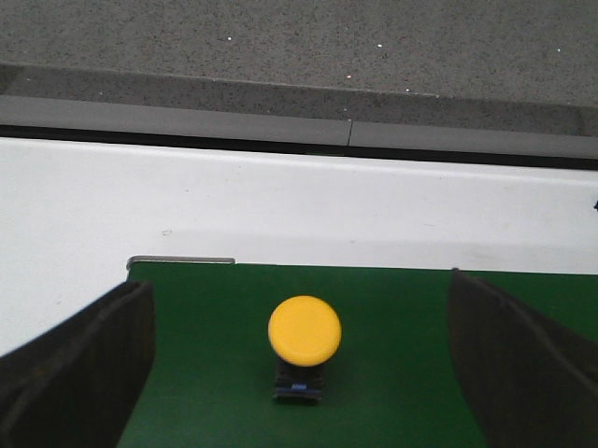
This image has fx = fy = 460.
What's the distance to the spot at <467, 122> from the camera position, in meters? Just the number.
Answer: 0.479
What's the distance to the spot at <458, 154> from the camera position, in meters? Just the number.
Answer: 0.518
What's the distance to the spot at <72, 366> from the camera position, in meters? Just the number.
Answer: 0.077
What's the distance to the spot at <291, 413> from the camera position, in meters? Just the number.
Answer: 0.284
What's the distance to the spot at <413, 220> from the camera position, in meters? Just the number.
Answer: 0.470
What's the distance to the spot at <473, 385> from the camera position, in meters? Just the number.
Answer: 0.102
